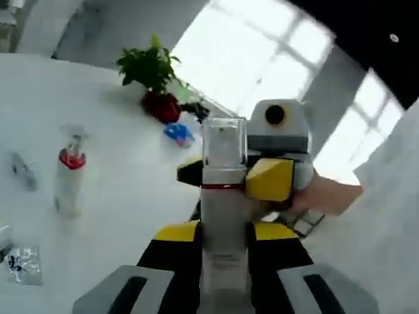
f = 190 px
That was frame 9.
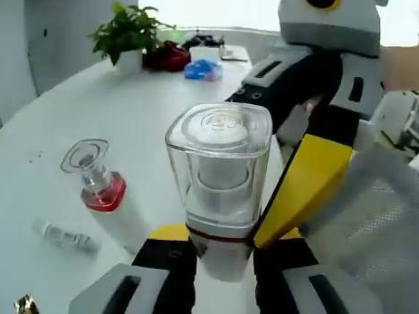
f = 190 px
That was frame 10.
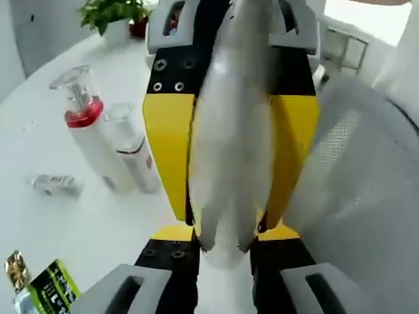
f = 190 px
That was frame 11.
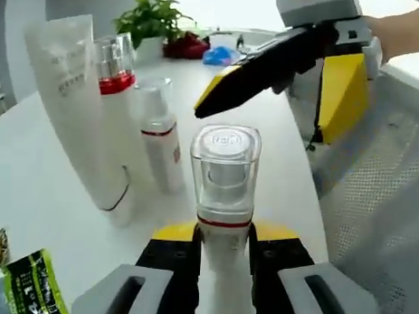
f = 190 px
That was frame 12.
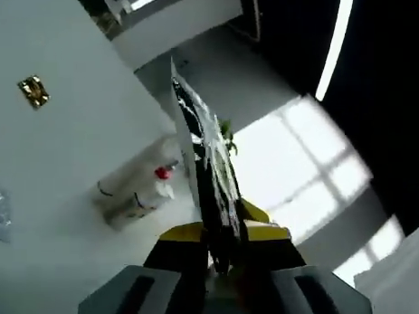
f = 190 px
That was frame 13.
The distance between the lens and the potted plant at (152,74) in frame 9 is 913 mm.
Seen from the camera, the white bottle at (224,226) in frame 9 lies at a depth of 103 mm.
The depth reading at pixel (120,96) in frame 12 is 141 mm.
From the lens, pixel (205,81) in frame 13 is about 2967 mm away.
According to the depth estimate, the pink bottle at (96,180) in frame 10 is 128 mm from the camera.
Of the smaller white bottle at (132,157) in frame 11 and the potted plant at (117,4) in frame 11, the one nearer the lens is the smaller white bottle.
